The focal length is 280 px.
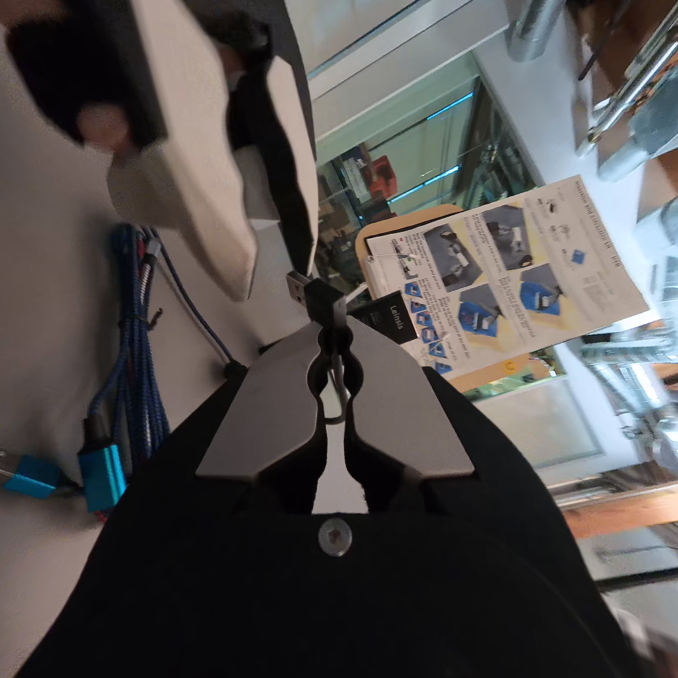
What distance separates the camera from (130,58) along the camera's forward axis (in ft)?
0.24

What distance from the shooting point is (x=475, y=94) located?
3.71 metres

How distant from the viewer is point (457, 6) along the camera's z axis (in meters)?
2.62

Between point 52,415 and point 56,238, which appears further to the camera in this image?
point 56,238

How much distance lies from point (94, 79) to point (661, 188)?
11.935 feet

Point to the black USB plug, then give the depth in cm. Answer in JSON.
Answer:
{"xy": [323, 299], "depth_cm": 10.2}

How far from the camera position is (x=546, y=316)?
19.66 inches

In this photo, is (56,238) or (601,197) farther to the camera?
(601,197)

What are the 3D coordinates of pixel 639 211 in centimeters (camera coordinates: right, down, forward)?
(243.9, -103.4, 231.0)

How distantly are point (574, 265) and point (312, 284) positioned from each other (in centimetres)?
61.0

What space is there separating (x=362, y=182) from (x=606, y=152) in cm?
222.5

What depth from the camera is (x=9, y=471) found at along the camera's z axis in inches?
4.12

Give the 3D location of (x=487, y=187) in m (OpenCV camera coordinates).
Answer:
(2.199, -2.236, 4.203)

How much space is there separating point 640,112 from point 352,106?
7.477 feet

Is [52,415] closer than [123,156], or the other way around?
[123,156]

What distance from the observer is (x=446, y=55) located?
8.751 ft

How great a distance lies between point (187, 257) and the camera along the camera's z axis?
260 mm

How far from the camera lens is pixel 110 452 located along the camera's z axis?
0.12 m
